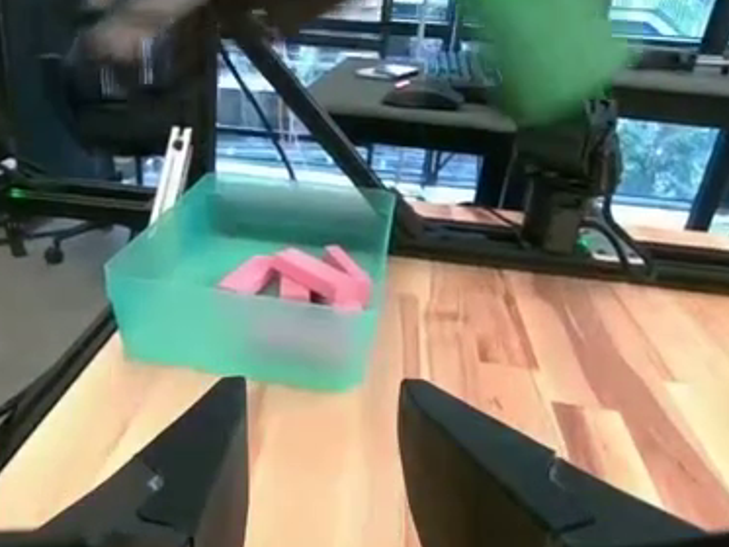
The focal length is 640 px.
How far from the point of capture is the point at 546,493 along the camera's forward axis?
0.069 m

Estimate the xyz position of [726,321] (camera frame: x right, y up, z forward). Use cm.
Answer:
(31.3, -4.3, 59.7)

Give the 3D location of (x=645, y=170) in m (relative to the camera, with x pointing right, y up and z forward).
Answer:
(1.232, 0.452, 3.009)

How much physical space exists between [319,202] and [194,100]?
15.4cm

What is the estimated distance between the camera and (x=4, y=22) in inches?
84.75

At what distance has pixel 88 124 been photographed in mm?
2363

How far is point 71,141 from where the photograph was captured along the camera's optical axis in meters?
2.408

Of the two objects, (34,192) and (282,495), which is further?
(34,192)

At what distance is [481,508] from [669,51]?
1118 millimetres

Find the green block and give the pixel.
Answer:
(532,24)

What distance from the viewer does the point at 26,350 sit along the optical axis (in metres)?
1.900

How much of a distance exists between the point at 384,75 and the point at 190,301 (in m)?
0.956

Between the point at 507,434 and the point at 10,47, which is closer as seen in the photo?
the point at 507,434

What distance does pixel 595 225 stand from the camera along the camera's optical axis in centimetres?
67.5

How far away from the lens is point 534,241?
664mm

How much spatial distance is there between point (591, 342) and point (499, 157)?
21.44 inches

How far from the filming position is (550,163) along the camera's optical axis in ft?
2.067

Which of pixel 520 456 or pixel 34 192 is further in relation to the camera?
pixel 34 192
